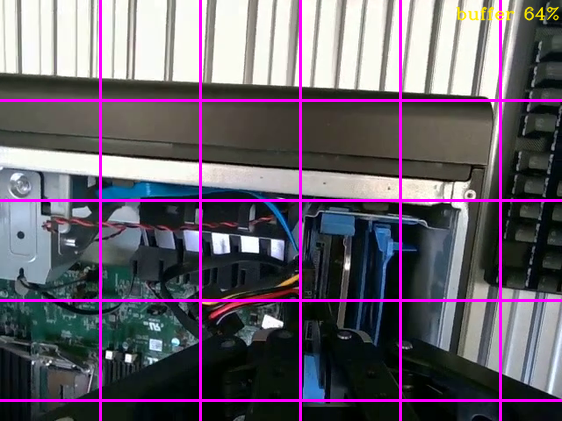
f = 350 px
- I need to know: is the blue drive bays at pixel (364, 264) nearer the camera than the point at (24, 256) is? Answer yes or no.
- yes
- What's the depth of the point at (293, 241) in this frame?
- about 8.8 in
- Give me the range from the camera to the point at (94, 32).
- about 13.4 in
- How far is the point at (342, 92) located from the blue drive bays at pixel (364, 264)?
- about 4.1 in
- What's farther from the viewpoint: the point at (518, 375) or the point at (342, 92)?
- the point at (518, 375)
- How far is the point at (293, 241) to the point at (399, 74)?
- about 7.7 in
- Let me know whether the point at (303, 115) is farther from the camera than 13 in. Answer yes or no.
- no
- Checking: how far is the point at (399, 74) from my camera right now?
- about 12.2 in
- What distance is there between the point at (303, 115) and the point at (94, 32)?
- about 12.0 in
